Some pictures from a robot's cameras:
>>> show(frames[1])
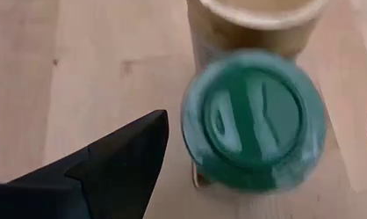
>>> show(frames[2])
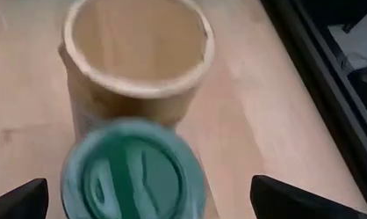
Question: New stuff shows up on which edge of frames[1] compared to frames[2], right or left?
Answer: left

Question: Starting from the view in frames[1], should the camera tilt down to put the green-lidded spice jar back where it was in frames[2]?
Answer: no

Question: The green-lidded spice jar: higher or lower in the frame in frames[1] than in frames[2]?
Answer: higher

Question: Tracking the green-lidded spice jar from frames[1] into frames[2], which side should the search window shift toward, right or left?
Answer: left

